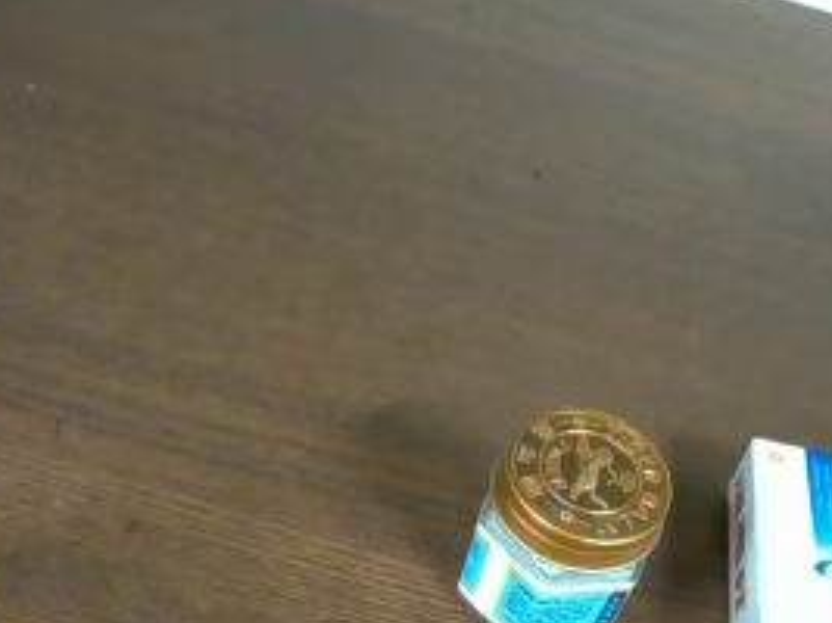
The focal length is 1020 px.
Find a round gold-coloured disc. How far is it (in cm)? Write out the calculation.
Location: (584, 475)
Endpoints: (509, 451), (662, 528)
Apparent span = √((662 - 509)² + (528 - 451)²) = 171 px
True span ≈ 3.8 cm
Depth = focal length × true span / apparent span = 1020 × 3.8 / 171 = 22.7 cm
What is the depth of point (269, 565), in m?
0.25
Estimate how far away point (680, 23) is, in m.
0.51
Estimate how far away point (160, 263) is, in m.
0.32
